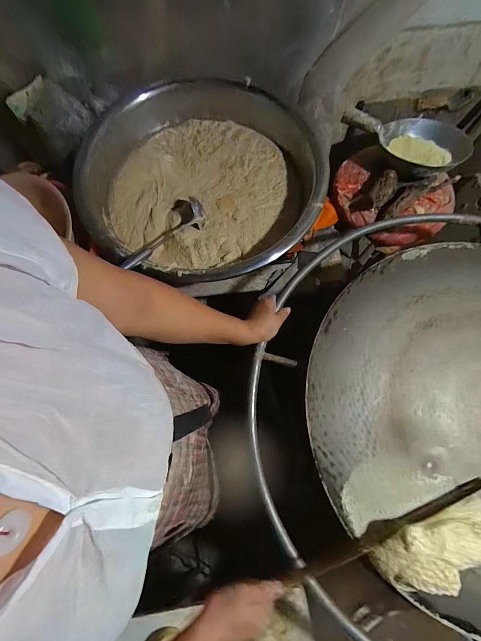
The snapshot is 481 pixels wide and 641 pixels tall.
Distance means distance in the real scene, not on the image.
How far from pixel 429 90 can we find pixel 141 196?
94.9cm

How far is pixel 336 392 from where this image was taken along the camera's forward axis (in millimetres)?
504

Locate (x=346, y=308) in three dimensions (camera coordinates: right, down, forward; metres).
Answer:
(0.199, -0.023, 0.547)

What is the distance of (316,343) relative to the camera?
53.2 cm

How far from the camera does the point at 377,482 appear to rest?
46.6cm

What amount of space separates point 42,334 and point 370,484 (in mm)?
504

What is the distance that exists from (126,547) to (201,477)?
34.3 cm

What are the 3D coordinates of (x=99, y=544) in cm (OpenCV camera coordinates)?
(-10.0, 16.0, 20.6)

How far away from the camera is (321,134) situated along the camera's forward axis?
83.7 centimetres

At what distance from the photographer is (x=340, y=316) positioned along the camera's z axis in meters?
0.542

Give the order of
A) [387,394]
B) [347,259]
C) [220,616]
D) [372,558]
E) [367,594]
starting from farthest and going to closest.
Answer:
[347,259], [367,594], [387,394], [372,558], [220,616]

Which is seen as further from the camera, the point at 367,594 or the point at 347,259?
the point at 347,259

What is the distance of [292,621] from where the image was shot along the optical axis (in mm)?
551

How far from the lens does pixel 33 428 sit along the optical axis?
0.592 feet

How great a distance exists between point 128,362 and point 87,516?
11.5 cm

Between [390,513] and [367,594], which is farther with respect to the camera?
[367,594]

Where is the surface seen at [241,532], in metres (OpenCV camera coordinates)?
(0.002, 0.840, 1.150)

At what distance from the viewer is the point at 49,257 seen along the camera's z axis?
0.680 feet

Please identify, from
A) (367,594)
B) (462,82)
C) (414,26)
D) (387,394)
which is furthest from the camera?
(462,82)

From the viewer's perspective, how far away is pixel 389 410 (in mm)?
494

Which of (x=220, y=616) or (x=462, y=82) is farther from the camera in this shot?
(x=462, y=82)

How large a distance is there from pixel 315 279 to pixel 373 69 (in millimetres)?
611

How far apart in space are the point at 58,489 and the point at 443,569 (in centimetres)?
49.7
